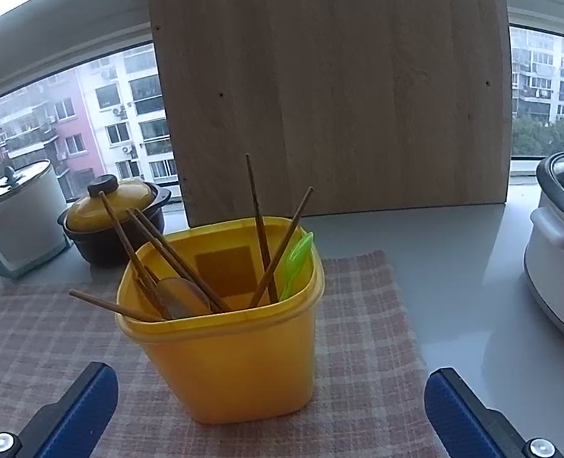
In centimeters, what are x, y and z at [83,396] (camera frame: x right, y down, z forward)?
(-5.4, 4.5, 8.4)

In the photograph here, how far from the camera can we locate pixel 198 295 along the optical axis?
28.9 cm

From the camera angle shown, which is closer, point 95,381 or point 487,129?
point 95,381

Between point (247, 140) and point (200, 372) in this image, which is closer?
point (200, 372)

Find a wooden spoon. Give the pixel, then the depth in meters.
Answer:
(181,297), 0.283 meters

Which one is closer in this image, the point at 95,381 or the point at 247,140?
the point at 95,381

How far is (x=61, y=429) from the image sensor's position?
6.9 cm

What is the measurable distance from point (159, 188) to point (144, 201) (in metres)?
0.049

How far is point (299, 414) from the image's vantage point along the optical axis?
298 mm

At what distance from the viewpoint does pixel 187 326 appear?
0.211m

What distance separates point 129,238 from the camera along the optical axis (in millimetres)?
511

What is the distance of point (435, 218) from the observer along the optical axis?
55.4 centimetres

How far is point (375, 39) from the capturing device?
481mm

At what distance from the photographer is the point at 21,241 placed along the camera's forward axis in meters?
0.521

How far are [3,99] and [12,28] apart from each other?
0.628ft

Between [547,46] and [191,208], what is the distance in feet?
2.574

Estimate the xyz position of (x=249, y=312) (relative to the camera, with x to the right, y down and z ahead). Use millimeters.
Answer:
(-19, 49, 213)

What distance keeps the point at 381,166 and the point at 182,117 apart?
12.40 inches

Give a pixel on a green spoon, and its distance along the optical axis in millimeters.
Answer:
[299,254], 267 millimeters

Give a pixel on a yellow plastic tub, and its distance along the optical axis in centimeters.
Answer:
[235, 369], 24.1 centimeters
